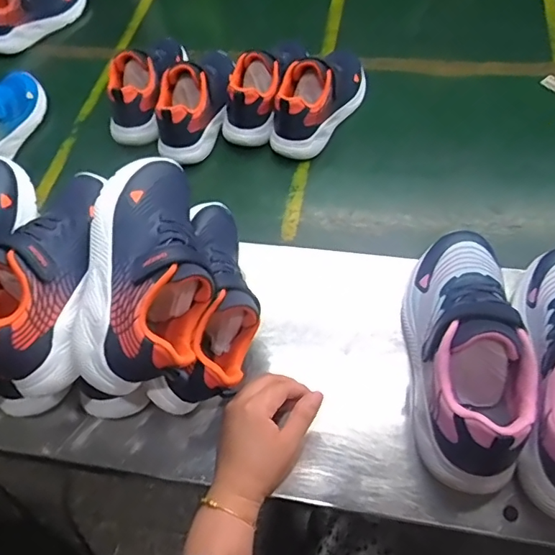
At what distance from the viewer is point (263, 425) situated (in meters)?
0.412

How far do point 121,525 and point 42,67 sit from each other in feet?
3.040

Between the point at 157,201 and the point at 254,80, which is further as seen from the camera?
the point at 254,80

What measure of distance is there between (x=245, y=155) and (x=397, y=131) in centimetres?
21.6

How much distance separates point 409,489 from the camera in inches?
17.16

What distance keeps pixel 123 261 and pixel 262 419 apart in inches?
6.69

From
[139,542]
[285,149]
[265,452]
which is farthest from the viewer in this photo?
[139,542]

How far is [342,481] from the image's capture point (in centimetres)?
44.2

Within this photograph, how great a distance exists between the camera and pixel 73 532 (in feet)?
3.562

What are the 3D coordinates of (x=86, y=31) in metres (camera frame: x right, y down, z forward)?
(-0.461, -0.595, 1.219)

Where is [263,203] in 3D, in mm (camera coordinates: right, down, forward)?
(-18, -95, 647)

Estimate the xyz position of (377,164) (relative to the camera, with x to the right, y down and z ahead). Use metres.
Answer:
(0.147, -0.167, 0.741)

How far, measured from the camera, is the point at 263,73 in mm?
677

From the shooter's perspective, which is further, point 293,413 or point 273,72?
point 273,72

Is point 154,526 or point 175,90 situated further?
point 154,526

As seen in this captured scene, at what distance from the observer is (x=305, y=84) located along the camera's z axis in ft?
2.185

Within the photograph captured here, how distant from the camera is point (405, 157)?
0.717 m

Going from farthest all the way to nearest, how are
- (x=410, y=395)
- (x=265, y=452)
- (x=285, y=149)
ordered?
(x=285, y=149) → (x=410, y=395) → (x=265, y=452)

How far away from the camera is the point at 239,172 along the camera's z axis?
2.244ft

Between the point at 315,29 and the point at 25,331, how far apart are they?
0.980 metres

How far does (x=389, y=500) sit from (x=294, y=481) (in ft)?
0.271

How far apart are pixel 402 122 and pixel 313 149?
0.456 feet

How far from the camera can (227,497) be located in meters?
0.390
